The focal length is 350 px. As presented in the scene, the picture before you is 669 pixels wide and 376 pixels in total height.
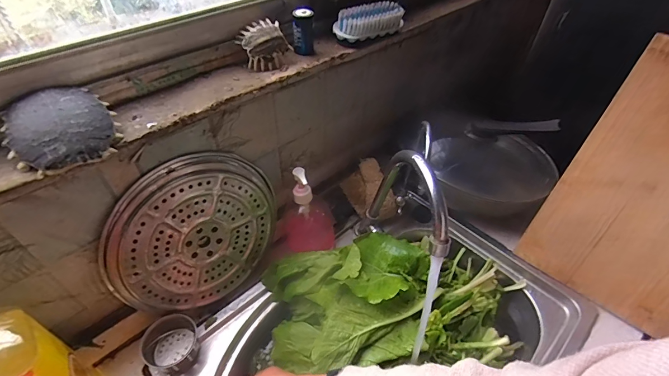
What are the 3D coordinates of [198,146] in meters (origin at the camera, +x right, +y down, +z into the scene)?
(-0.179, -0.054, 0.466)

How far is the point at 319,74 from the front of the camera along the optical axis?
1.824ft

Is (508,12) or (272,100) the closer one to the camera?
(272,100)

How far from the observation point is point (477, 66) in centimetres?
84.0

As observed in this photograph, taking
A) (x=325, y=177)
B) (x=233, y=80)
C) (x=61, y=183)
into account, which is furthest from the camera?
(x=325, y=177)

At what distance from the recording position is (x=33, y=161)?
352mm

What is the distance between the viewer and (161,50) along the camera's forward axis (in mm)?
450

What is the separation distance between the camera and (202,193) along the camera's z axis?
0.490 metres

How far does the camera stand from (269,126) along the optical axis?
1.766 ft

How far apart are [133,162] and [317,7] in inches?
14.41

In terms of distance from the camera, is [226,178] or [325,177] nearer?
[226,178]

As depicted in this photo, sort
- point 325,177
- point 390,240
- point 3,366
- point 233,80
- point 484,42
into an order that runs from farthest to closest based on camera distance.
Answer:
point 484,42
point 325,177
point 390,240
point 233,80
point 3,366

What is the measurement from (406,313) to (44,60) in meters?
0.560

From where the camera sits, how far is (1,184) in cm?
34.1

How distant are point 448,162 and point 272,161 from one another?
0.351 m

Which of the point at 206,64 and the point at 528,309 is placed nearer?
the point at 206,64

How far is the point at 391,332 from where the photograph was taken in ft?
1.752

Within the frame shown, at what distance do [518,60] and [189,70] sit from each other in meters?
0.720

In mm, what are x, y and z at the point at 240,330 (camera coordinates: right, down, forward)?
(-151, 229, 569)

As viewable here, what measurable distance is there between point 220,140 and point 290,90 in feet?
0.418

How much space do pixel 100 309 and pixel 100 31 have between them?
0.360m

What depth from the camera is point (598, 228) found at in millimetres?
574

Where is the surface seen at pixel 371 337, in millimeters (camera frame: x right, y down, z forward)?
(54, 221, 521)
